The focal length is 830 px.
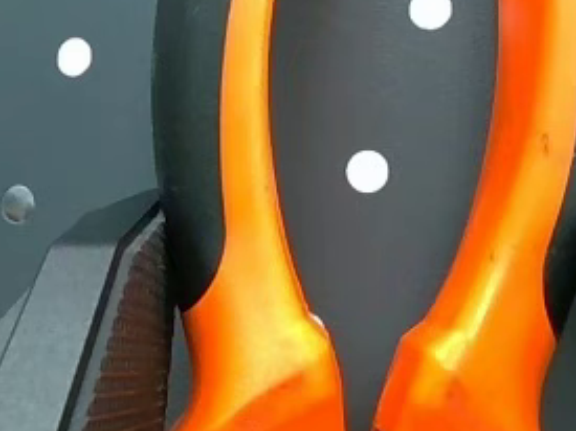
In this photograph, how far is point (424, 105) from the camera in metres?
0.113

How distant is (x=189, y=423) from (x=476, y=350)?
31mm

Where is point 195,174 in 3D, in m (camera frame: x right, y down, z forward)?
(-0.010, -0.005, 0.089)

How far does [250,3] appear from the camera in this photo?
8.9 cm

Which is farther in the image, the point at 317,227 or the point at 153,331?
the point at 317,227

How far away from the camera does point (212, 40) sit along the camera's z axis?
0.088 metres

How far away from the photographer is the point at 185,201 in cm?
9.0

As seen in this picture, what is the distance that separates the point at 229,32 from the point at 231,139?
0.46 inches

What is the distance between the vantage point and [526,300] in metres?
0.090

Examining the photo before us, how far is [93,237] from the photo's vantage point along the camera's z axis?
0.280 feet

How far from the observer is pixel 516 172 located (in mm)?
91

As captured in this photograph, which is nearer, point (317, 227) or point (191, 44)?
point (191, 44)

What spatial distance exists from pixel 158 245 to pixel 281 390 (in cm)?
2.0

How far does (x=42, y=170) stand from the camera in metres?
0.122

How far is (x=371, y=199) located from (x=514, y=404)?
0.036 m

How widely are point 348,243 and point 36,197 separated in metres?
0.047

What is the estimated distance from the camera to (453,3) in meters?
0.113

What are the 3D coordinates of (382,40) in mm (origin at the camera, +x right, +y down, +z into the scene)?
(13, -25, 115)

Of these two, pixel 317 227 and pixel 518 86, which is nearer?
pixel 518 86

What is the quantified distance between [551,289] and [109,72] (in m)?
0.069

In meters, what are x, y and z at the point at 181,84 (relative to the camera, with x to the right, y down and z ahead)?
(-0.012, -0.014, 0.089)
